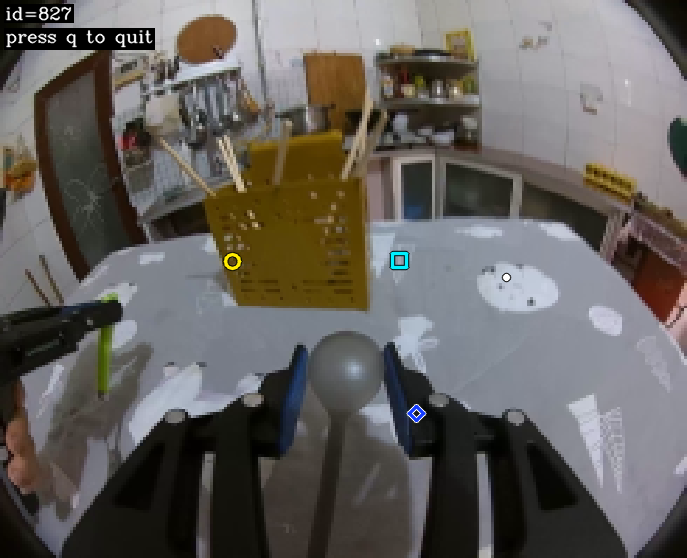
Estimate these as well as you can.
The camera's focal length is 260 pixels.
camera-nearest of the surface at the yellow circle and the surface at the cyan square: surface at the yellow circle
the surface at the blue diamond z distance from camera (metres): 0.07
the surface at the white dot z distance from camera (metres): 0.27
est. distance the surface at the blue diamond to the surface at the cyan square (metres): 0.26
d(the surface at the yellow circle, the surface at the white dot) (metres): 0.31
